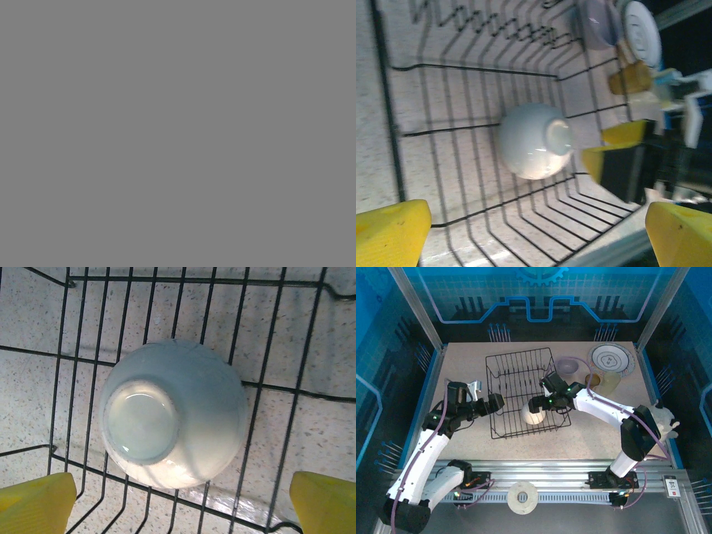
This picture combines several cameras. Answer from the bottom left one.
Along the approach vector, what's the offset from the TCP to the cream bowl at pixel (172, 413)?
3.4 cm
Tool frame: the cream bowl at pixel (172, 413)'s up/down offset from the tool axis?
Up by 1.5 cm
